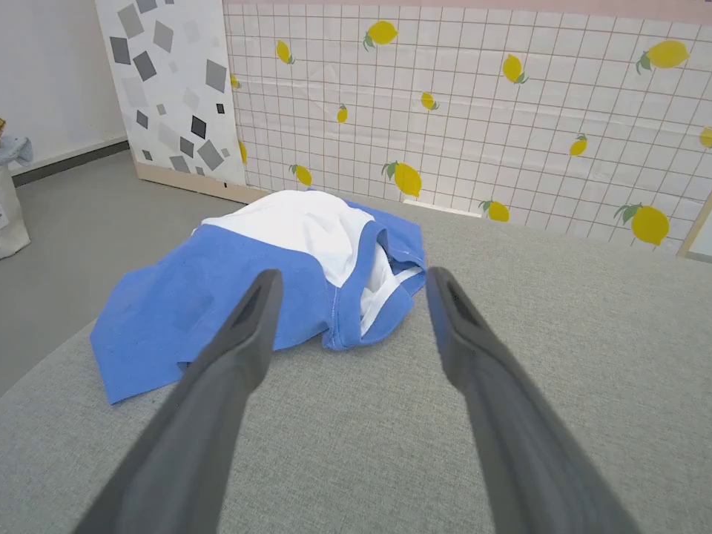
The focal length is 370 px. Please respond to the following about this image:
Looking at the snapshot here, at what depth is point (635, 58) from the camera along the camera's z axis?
71.8 cm

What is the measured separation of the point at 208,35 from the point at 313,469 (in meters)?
1.196

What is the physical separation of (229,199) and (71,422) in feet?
3.909

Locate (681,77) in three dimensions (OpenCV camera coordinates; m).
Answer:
(0.649, -0.377, 0.706)

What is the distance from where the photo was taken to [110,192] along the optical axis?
1428 mm

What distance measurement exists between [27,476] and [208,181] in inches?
49.26

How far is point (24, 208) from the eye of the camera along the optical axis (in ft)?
4.262

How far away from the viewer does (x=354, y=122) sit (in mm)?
1001

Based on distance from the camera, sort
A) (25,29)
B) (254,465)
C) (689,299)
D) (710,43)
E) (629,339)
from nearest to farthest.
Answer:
(254,465)
(629,339)
(689,299)
(710,43)
(25,29)

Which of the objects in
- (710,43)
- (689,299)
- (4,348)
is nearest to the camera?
(689,299)

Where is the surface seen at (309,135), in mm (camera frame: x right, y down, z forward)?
(-139, -397, 1074)

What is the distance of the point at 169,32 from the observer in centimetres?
104.8

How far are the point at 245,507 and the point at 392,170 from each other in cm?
94.5

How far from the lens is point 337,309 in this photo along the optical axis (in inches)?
11.31

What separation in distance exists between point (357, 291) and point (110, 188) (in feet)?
5.194

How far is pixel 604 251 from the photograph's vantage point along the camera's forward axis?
43.0 centimetres

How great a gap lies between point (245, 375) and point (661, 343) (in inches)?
14.02

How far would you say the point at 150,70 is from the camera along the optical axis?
3.767 feet

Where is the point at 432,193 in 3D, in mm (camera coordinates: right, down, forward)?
(214, -208, 1032)

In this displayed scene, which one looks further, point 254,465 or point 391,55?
point 391,55

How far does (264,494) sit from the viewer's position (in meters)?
0.210

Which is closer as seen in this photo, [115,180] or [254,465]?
[254,465]

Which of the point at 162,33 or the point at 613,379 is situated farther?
the point at 162,33
